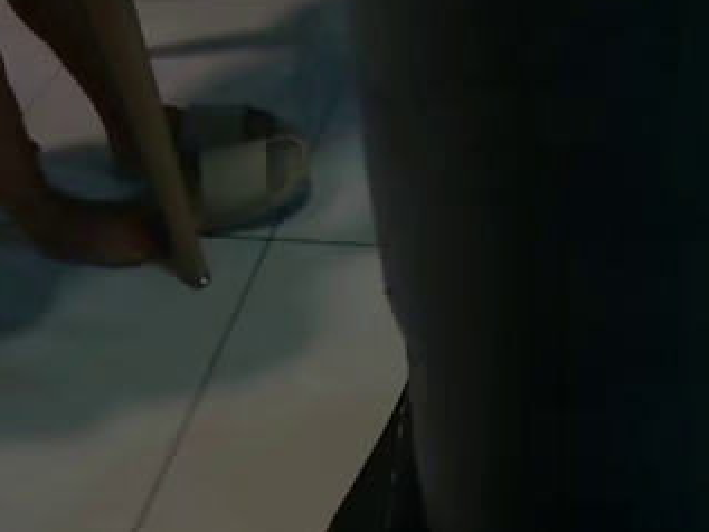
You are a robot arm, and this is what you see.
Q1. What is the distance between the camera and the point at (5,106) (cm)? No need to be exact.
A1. Approximately 99 centimetres

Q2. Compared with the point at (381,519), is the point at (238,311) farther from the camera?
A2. Yes

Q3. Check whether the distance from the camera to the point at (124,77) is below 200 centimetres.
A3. Yes

